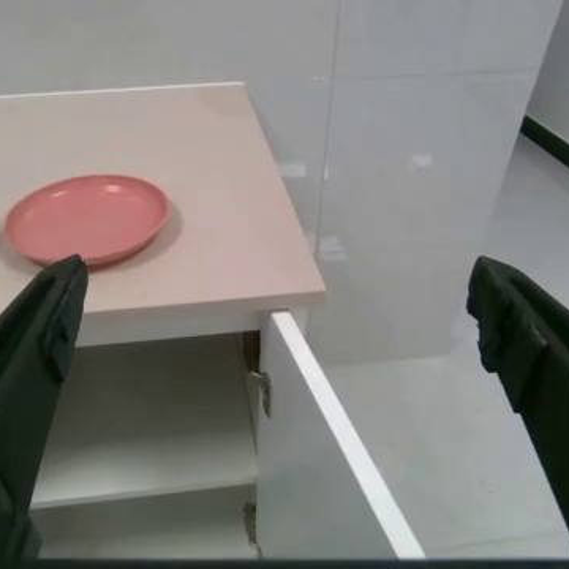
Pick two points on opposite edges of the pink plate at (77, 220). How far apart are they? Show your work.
Real size: about 16.2 cm
Endpoints: (7, 220), (165, 220)
Size in pixels = 165 - 7 = 158 px
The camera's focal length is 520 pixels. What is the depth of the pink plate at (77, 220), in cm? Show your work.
Distance = focal length * real size / size in pixels = 520 * 16.2 / 158 = 53.3 cm
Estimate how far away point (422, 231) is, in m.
1.19
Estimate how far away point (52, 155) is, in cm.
67.3
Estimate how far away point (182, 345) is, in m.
0.87
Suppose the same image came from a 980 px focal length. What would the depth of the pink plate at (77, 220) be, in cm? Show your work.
Distance = focal length * real size / size in pixels = 980 * 16.2 / 158 = 100.5 cm
